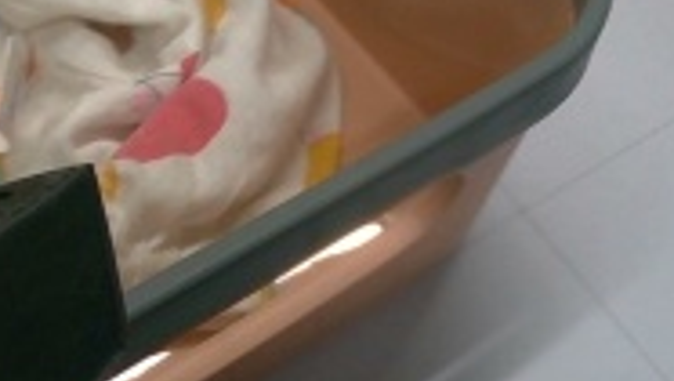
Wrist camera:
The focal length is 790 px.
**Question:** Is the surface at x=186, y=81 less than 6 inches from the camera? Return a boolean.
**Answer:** false

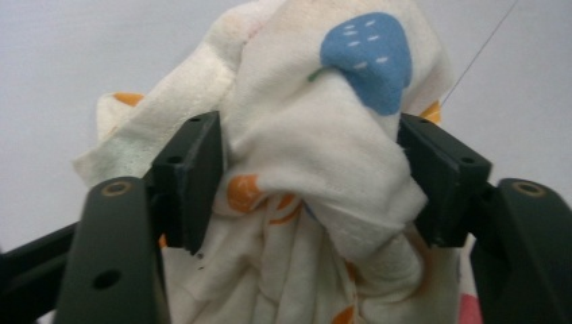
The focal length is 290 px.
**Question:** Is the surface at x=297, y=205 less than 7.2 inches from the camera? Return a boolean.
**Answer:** true

